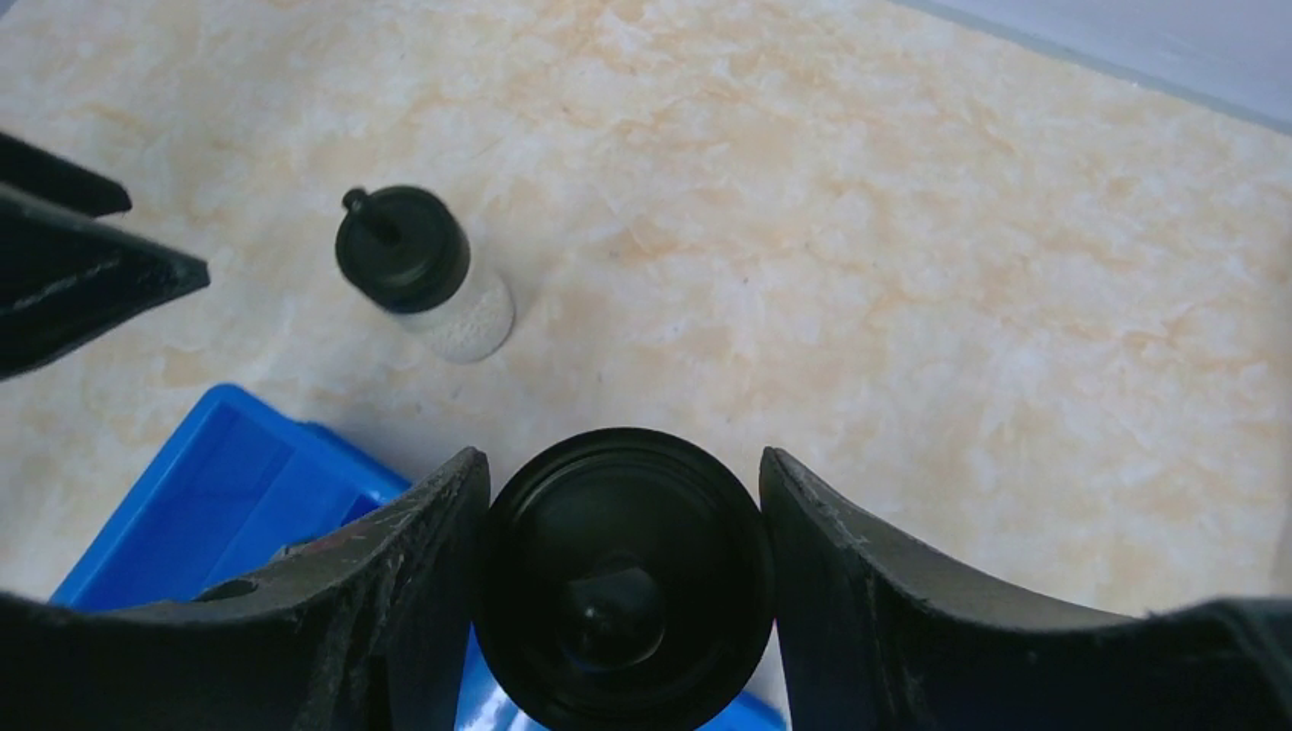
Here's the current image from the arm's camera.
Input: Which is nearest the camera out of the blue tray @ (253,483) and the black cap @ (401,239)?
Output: the black cap
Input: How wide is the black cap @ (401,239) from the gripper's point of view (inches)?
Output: 2.5 in
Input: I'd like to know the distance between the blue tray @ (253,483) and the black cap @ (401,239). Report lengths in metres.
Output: 0.184 m
